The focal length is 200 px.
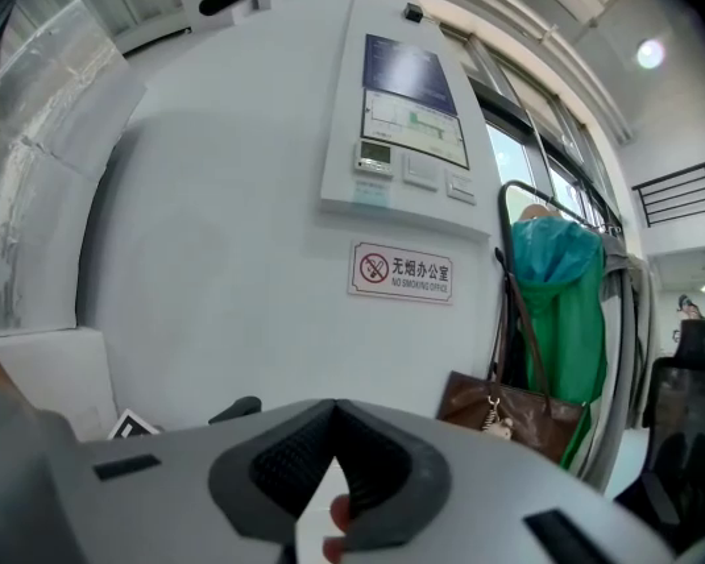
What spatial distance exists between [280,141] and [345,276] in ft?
1.208

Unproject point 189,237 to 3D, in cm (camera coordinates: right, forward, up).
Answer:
(-35.0, 34.9, 10.4)

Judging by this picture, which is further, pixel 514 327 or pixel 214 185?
pixel 514 327

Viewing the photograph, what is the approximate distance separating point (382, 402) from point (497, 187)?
0.647 m

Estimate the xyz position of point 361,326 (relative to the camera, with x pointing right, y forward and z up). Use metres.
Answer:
(0.020, 0.403, -0.091)

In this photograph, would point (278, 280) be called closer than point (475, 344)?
Yes

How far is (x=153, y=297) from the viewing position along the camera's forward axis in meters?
0.313

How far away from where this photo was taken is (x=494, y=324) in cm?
44.2

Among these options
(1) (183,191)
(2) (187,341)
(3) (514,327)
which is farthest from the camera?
(3) (514,327)

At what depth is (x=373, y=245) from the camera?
43.3cm

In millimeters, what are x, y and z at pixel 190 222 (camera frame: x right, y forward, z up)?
(-352, 353, 141)

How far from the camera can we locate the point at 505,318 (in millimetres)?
428

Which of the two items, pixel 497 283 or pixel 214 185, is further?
pixel 497 283

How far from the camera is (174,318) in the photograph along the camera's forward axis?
320 mm

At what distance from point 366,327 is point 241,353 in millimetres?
263

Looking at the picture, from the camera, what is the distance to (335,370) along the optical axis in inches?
14.91

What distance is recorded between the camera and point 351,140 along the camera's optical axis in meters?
0.407

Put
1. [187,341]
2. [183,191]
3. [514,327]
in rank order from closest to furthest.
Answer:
[187,341]
[183,191]
[514,327]

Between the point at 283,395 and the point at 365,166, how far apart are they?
0.502m

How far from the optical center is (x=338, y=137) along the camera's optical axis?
15.81 inches

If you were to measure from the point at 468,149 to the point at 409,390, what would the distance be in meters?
0.655

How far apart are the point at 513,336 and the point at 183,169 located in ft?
2.975

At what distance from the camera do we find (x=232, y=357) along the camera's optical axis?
34.0 cm
